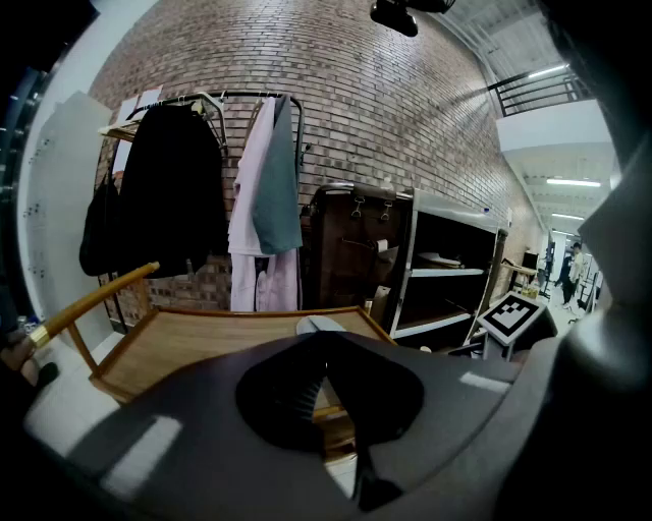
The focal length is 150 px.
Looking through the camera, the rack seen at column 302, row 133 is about 21.7 inches away.
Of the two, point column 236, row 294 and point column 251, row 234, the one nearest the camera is point column 251, row 234.
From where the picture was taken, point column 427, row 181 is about 39.5 inches away.
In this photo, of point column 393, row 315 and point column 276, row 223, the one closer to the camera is point column 276, row 223.
